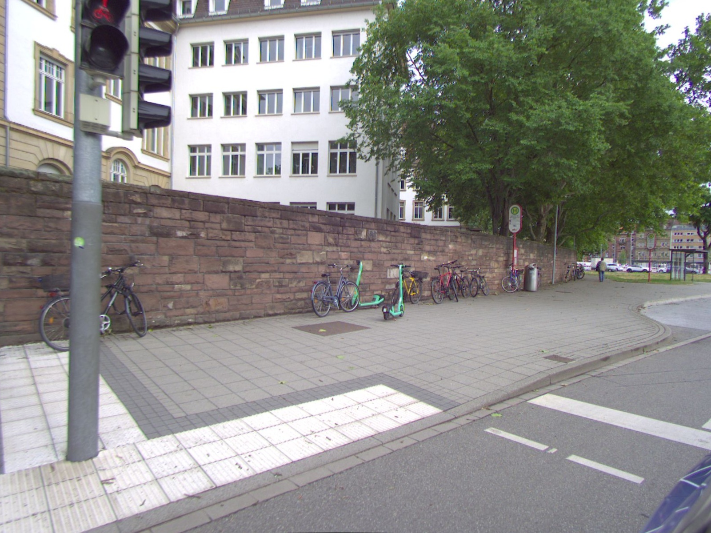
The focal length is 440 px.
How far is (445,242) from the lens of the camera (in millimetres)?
14435

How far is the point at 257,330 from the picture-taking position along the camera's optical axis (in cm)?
740

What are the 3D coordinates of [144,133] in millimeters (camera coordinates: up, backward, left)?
(990, -3337, 1630)

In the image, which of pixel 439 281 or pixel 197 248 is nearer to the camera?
pixel 197 248

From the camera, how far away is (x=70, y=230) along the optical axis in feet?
20.1

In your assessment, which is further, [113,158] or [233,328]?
[113,158]

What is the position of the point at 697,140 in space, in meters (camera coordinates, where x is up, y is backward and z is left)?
(5.71, -21.32, -16.11)

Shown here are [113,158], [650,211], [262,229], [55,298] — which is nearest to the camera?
[55,298]

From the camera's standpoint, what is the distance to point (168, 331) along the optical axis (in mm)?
6987

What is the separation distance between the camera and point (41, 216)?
19.2 ft

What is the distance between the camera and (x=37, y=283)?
577 cm

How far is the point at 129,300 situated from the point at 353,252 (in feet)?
17.9

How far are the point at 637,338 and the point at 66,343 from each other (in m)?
9.52

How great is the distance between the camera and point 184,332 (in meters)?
6.96

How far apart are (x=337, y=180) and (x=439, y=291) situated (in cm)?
1423

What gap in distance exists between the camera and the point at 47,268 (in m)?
5.95

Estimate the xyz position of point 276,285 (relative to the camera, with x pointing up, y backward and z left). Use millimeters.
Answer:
(-385, -9049, 1630)

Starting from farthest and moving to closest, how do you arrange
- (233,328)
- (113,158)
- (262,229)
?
1. (113,158)
2. (262,229)
3. (233,328)

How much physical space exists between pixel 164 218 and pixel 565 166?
41.8ft

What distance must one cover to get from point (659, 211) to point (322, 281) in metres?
32.5

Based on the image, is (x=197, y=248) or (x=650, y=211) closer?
(x=197, y=248)

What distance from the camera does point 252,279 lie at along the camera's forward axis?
8.57m

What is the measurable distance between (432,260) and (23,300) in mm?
10698
